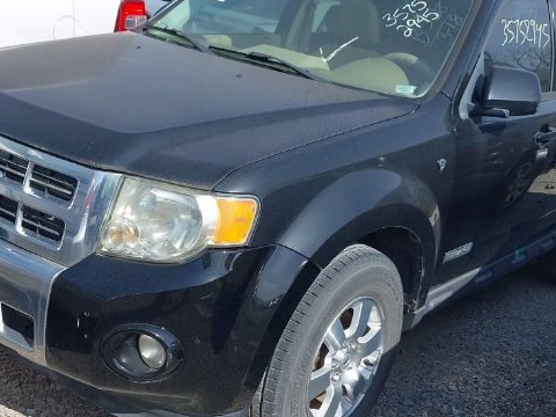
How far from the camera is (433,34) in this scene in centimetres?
348

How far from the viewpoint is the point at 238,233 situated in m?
2.39

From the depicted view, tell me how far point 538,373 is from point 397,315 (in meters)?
1.21

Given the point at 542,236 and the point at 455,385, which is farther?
the point at 542,236

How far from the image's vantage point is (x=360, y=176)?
2.75 metres

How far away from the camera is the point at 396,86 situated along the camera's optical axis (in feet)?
10.8

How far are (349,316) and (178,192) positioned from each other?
90 centimetres

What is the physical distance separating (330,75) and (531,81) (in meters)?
0.79

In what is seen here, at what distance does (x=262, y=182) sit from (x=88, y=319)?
2.08 feet

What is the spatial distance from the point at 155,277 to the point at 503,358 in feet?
7.56

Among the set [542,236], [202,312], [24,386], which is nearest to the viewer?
[202,312]

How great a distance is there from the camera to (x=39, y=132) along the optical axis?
2.54 meters

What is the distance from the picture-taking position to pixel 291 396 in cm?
268

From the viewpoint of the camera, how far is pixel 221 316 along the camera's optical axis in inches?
94.0

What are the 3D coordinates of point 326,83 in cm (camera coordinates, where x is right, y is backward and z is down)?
(19, -326, -49)

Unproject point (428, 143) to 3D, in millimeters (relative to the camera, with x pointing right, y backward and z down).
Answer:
(550, -3075, -241)

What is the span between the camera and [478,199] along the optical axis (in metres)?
3.50

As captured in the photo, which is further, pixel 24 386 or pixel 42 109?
pixel 24 386

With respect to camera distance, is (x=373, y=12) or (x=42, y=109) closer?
(x=42, y=109)

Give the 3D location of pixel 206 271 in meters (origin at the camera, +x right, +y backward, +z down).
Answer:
(-0.20, -2.36, 0.18)

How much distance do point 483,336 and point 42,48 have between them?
8.41ft

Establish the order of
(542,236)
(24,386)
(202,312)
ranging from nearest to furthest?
(202,312) → (24,386) → (542,236)

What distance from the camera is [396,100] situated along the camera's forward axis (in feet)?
10.4
